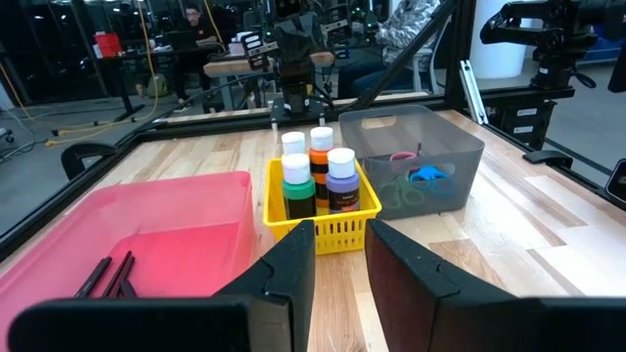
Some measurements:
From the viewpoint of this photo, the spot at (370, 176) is 35.2 cm away.
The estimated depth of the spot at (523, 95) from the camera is 72.1 cm.
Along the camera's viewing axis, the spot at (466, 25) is 65.0 cm out.
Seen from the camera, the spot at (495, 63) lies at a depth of 385.2 cm.
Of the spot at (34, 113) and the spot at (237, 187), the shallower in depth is the spot at (237, 187).
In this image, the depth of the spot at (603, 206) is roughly 36.5 cm.
